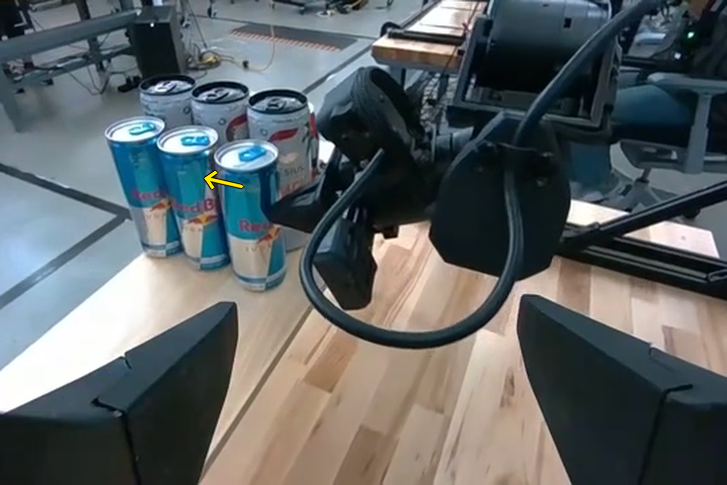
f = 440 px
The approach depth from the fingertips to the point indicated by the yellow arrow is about 275 millimetres.
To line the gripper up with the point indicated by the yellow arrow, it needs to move 116 millimetres to the left.
